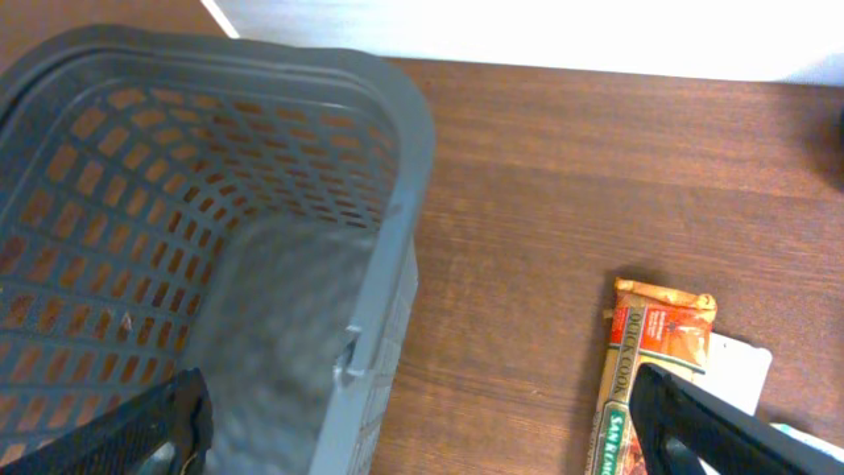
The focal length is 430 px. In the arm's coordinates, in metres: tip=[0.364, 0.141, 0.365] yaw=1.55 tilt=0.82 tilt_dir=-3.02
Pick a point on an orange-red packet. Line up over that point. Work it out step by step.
Orange-red packet: at (663, 317)
Spot straight below the gripper: (476, 396)
Error right in the picture: about 0.182 m
Error up in the picture: about 0.070 m
Picture right, in the arm's axes = (cos(yaw), sin(yaw)) = (cos(1.55), sin(1.55)) = (0.021, 1.000)
Picture up, in the arm's axes = (-sin(yaw), cos(yaw)) = (-1.000, 0.021)
Move = error right * picture right + error up * picture up = 0.182 * (0.021, 1.000) + 0.070 * (-1.000, 0.021) = (-0.066, 0.183) m
New position = tip + move = (0.364, 0.141) + (-0.066, 0.183) = (0.298, 0.324) m
Distance to move = sqrt((-0.066)^2 + 0.183^2) = 0.195 m
Lined up to begin with (within 0.02 m)? 0.195 >= 0.02, so no
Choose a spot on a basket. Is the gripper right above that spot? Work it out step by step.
Basket: at (215, 158)
Spot straight below the gripper: (476, 396)
Error right in the picture: about -0.232 m
Error up in the picture: about 0.209 m
Picture right, in the arm's axes = (cos(yaw), sin(yaw)) = (cos(1.55), sin(1.55)) = (0.021, 1.000)
Picture up, in the arm's axes = (-sin(yaw), cos(yaw)) = (-1.000, 0.021)
Move = error right * picture right + error up * picture up = -0.232 * (0.021, 1.000) + 0.209 * (-1.000, 0.021) = (-0.214, -0.228) m
New position = tip + move = (0.364, 0.141) + (-0.214, -0.228) = (0.150, -0.087) m
Distance to move = sqrt((-0.214)^2 + (-0.228)^2) = 0.313 m
Lined up (within 0.02 m)? 0.313 >= 0.02, so no
